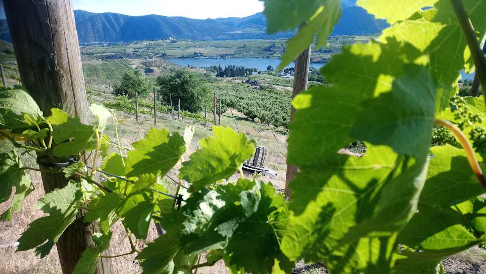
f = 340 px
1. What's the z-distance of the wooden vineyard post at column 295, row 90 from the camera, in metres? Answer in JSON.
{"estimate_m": 3.40}
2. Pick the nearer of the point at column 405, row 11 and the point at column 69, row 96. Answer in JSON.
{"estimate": "point at column 405, row 11"}
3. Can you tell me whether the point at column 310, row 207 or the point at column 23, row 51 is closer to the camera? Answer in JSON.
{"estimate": "point at column 310, row 207"}
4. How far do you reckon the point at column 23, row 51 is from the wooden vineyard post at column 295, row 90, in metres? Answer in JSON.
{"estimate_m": 2.32}
